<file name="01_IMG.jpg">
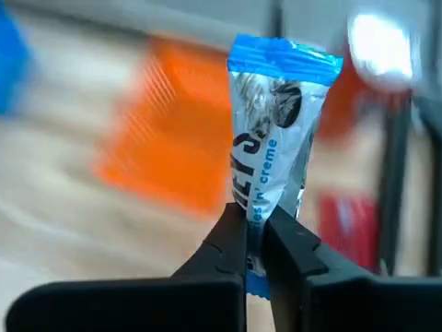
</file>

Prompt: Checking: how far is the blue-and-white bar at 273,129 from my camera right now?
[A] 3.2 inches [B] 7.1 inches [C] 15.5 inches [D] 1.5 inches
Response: [A]

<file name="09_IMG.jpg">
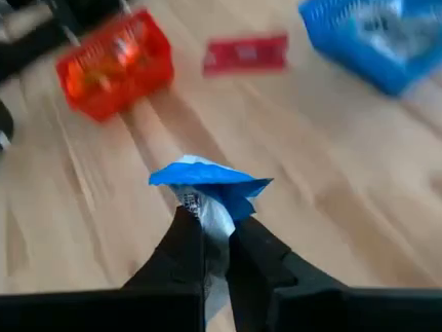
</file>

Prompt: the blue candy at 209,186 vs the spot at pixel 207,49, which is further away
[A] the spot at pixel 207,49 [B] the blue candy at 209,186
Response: [A]

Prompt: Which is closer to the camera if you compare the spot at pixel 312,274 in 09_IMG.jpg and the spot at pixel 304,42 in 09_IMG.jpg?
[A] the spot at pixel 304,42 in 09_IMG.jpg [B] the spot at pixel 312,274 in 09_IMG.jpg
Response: [B]

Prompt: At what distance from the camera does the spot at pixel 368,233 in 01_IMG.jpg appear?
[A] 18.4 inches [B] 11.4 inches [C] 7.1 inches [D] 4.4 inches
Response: [B]

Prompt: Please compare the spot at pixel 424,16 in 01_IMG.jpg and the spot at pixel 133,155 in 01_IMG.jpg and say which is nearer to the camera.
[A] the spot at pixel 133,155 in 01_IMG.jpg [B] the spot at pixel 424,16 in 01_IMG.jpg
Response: [A]

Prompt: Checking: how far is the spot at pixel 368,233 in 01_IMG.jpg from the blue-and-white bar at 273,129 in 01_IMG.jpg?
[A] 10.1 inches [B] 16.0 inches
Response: [A]

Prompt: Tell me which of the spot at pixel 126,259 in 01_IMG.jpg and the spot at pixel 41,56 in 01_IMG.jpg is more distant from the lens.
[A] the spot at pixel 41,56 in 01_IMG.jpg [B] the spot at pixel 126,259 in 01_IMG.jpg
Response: [A]

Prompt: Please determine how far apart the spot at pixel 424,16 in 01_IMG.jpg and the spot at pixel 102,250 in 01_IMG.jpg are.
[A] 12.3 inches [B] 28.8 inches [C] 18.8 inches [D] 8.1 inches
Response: [C]

